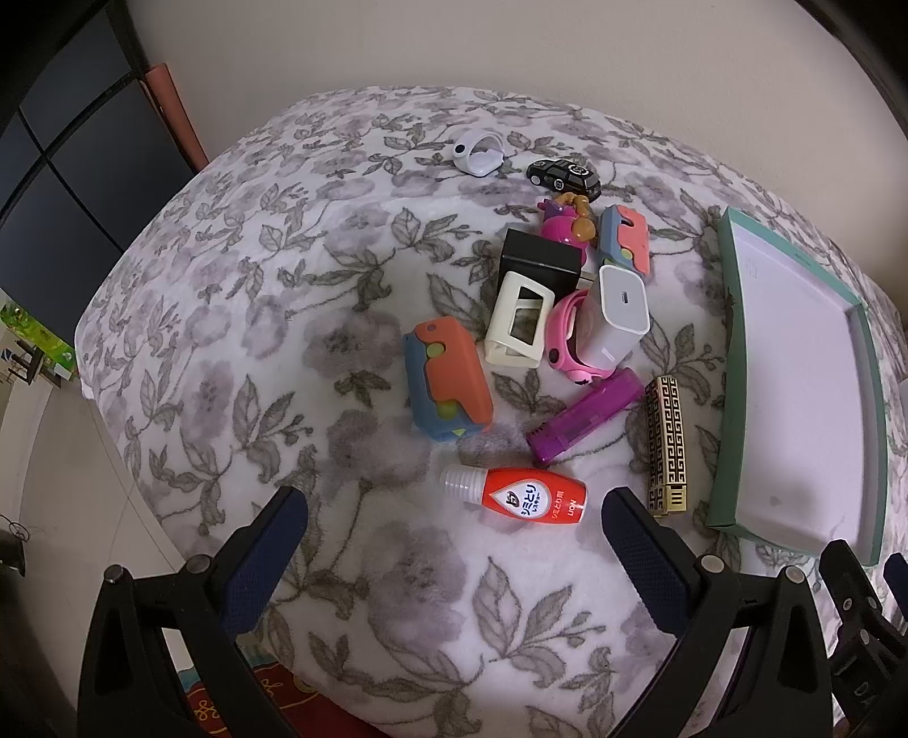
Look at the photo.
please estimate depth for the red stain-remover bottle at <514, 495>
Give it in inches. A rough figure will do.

~6 in

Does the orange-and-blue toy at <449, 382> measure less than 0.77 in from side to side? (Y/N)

N

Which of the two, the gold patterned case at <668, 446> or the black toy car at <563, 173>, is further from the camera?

the black toy car

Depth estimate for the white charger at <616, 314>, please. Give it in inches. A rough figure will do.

~6 in

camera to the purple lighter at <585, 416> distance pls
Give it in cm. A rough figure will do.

~18 cm

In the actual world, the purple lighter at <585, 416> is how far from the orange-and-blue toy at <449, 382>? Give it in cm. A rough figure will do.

~8 cm

